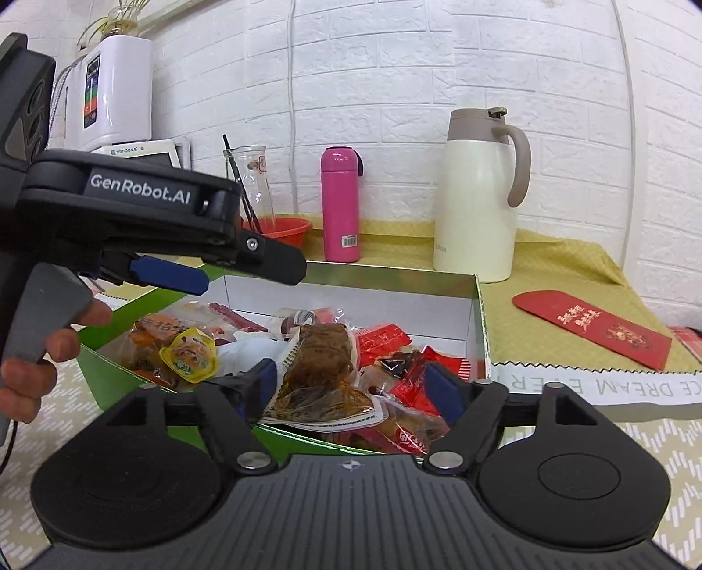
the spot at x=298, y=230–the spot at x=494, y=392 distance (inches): 19.0
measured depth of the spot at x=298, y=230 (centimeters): 53.3
